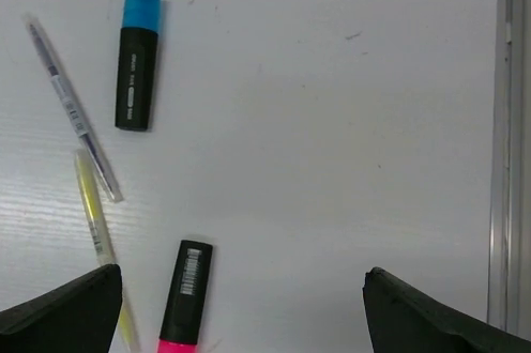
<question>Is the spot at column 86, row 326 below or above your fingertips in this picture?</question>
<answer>In the picture, the spot at column 86, row 326 is below the fingertips.</answer>
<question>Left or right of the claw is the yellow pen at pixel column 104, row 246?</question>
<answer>I'm going with left.</answer>
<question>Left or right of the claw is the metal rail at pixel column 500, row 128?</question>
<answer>I'm going with right.</answer>
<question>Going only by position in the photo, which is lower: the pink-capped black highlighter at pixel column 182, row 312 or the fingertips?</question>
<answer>In the photo, the pink-capped black highlighter at pixel column 182, row 312 appears lower than the fingertips.</answer>
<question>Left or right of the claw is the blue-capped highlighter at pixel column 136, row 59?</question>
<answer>I'm going with left.</answer>
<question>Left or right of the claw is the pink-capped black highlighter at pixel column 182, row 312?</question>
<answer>I'm going with left.</answer>
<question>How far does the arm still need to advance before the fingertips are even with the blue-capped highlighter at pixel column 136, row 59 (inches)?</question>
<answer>Looks like 8.0 in.</answer>
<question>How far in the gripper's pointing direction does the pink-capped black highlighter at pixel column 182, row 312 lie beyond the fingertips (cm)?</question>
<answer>The pink-capped black highlighter at pixel column 182, row 312: 6.0 cm.</answer>
